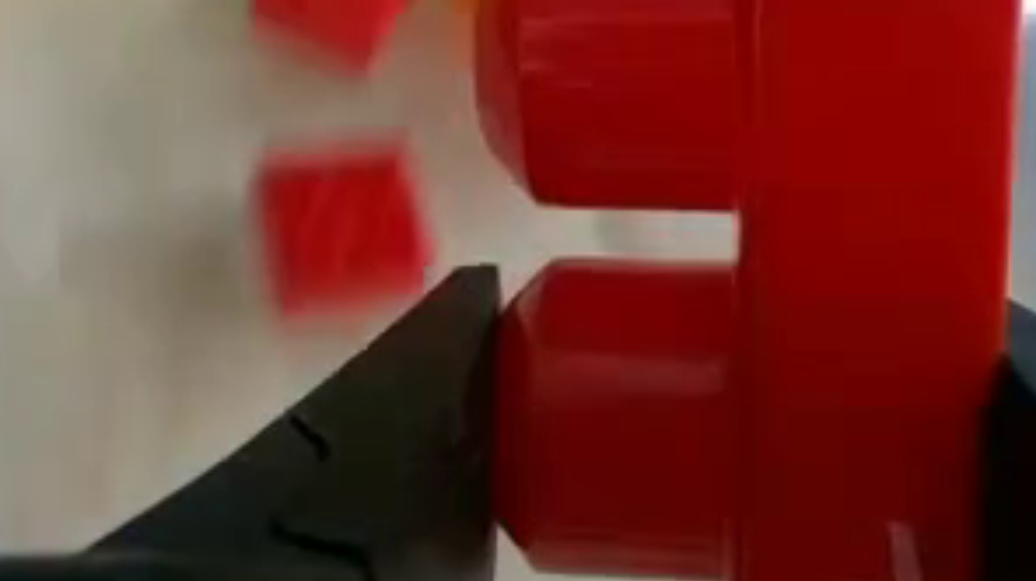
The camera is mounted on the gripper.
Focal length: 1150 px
Operator: Depth to the small red square brick at pixel [334, 194], please. Answer in cm. A rough figure will do. Reply in plain English.
Robot: The small red square brick at pixel [334, 194] lies at roughly 24 cm from the camera.
Operator: I'm wondering whether the small red square brick at pixel [334, 194] is less wide than 5 cm.
Robot: Yes.
